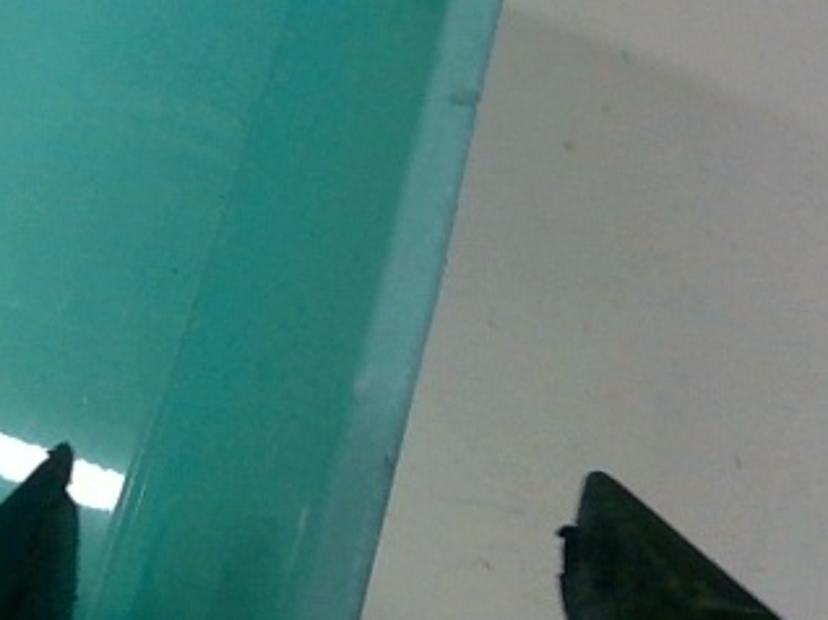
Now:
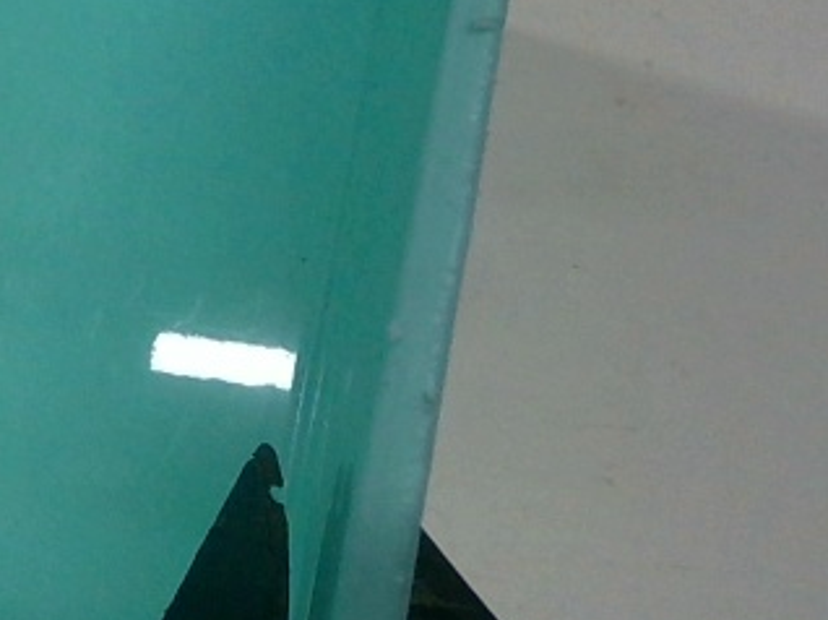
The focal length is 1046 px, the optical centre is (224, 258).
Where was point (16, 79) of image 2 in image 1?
out of view
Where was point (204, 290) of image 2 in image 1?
[37, 367]
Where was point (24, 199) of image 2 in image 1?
out of view
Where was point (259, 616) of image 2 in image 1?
on the gripper
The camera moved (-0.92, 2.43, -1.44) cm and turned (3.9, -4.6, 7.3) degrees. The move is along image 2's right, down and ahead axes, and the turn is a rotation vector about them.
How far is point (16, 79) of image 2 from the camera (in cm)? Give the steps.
In image 1: out of view, so can't triangulate
Depth by eye ≈ 18.3 cm
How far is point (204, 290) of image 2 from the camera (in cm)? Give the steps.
In image 1: (37, 367)
Lens distortion: small
Corrected for the turn = (37, 367) rotated by (-3.9, 4.6, -7.3) degrees = (141, 456)
Disparity in y = 456 − 290 = 166 px
Pixels from centre = 456 − 258 = 198 px
Depth = (focal length × move down − pixels from centre × move ahead) ÷ disparity = (1046 × 2.43 − 198 × (-1.44)) ÷ 166 = (2541.78 − (-285.12)) ÷ 166 = 2826.9 ÷ 166 = 17.0 cm
